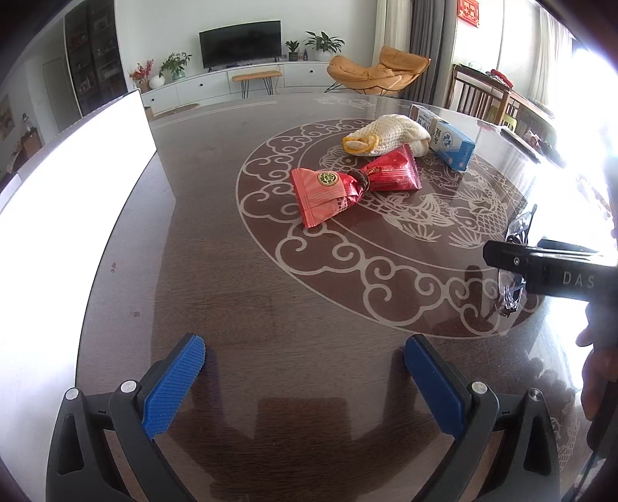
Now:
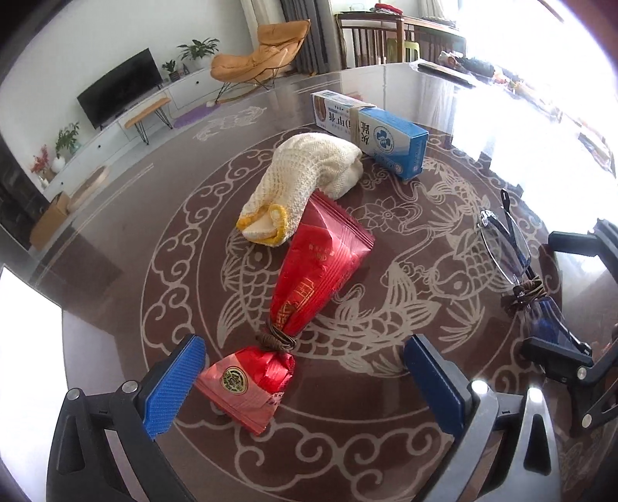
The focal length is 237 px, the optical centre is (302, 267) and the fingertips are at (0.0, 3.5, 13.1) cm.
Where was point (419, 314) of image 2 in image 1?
[439, 220]
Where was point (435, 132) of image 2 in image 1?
[490, 165]
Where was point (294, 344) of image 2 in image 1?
[367, 188]
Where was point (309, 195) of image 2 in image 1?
[394, 140]
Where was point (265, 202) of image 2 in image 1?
[365, 135]
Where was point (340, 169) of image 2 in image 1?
[414, 137]
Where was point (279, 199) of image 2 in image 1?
[376, 134]
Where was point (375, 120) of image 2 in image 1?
[445, 127]
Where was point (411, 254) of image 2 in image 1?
[442, 196]
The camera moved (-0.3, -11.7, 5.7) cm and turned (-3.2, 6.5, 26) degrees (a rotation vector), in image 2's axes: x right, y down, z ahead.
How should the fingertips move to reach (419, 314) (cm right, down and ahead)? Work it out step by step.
Match in image 1: (439, 220)
Lens distortion: too large to triangulate
Depth ≈ 12.1 cm
Right of the camera ≈ 6.6 cm
Down from the camera ≈ 2.6 cm
Offset = (right, down, depth) - fingertips = (6.6, 2.6, 12.1) - (0.0, 3.5, 13.1) = (6.6, -0.9, -1.0) cm
If I closed now, would that point be between the fingertips? no
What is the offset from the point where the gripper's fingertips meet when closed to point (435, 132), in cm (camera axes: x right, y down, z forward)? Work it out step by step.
Match in image 1: (490, 165)
Lens distortion: too large to triangulate
Depth ≈ 21.1 cm
Right of the camera ≈ 15.5 cm
Down from the camera ≈ -15.8 cm
Offset = (right, down, depth) - fingertips = (15.5, -15.8, 21.1) - (0.0, 3.5, 13.1) = (15.5, -19.3, 8.0) cm
If I closed now, would that point be between the fingertips? no
